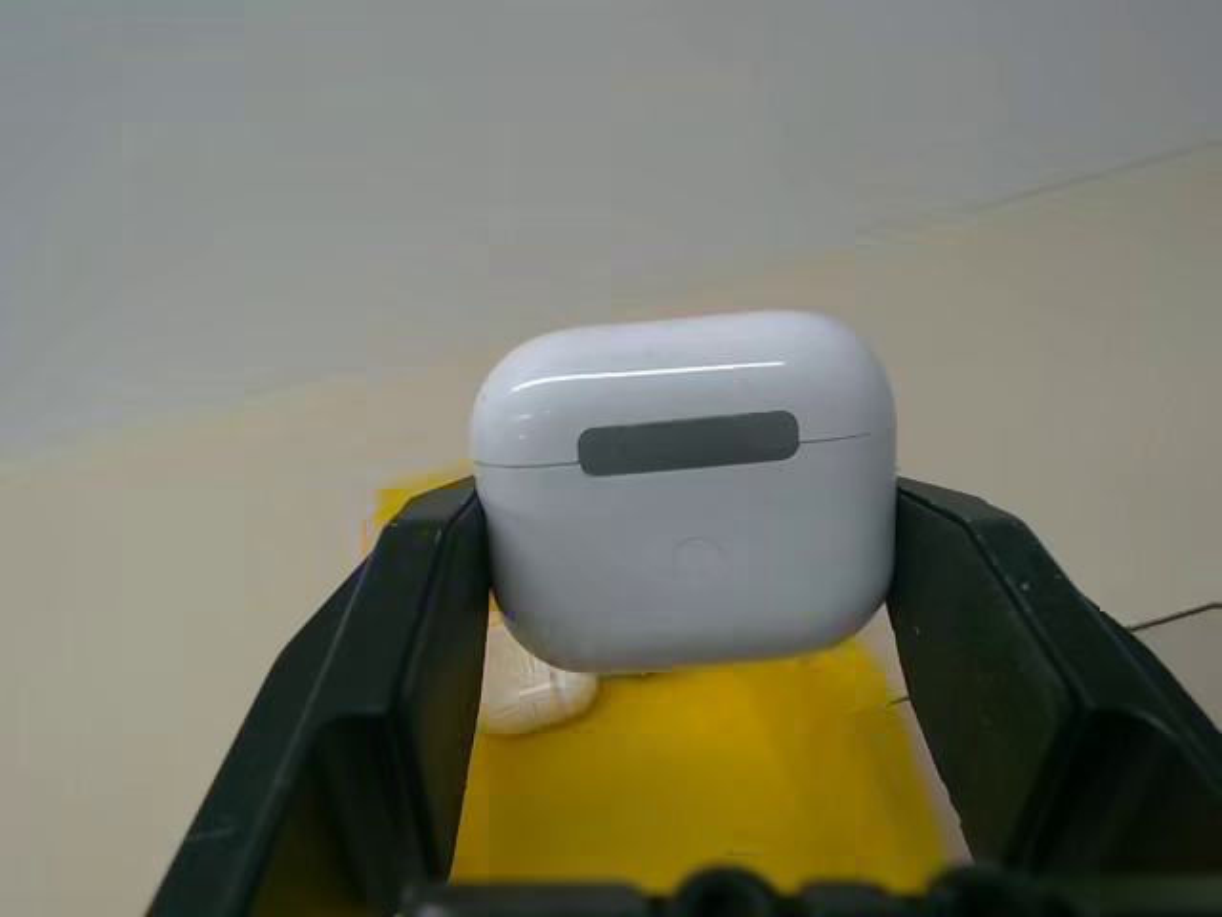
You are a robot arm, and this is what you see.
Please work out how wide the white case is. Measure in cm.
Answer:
~4.8cm.
